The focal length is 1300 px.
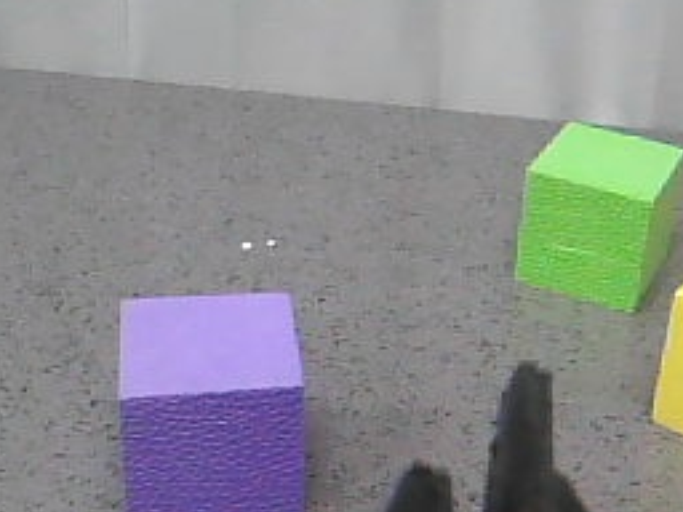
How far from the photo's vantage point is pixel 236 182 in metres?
0.69

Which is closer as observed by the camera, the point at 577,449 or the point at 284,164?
the point at 577,449

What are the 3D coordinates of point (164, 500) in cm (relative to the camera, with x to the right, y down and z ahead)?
(-6.0, 8.3, 45.7)

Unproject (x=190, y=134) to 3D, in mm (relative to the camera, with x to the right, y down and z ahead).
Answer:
(-83, -67, 744)

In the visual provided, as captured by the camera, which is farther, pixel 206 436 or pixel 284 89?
pixel 284 89

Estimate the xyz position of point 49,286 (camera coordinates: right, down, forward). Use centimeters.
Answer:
(-12.9, 1.4, 60.5)

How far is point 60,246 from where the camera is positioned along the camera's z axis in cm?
63.5

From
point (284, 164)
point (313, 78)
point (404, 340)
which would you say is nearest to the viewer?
point (404, 340)

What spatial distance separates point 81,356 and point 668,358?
0.24 metres

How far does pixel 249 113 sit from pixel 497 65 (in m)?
0.15

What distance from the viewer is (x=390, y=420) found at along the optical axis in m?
0.52

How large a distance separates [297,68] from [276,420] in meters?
0.38

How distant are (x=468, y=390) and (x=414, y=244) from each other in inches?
4.86

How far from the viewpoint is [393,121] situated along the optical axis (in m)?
0.77

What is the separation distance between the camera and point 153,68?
801 mm

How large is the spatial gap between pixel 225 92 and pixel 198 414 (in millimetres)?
385

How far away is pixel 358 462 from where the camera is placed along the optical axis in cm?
49.9

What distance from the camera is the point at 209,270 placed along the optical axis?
619 millimetres

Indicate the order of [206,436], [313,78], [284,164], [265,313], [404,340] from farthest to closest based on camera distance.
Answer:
[313,78]
[284,164]
[404,340]
[265,313]
[206,436]

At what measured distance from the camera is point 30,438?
51.2 cm

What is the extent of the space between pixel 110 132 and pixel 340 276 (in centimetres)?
19.4

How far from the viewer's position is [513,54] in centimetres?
76.4

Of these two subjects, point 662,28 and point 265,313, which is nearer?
point 265,313
